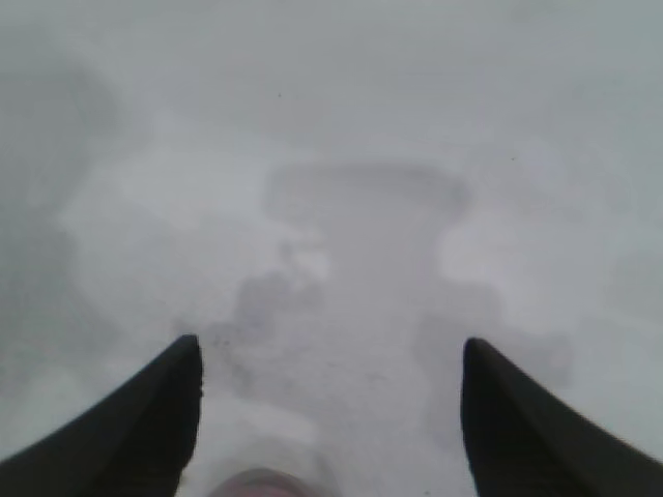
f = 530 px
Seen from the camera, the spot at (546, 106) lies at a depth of 0.213m.
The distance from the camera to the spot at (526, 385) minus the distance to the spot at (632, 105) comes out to -0.112m.
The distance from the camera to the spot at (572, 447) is 0.078m.
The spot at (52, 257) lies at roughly 0.234m from the camera.
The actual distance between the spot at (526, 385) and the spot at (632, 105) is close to 0.160m.
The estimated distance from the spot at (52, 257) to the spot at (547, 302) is 0.209m.
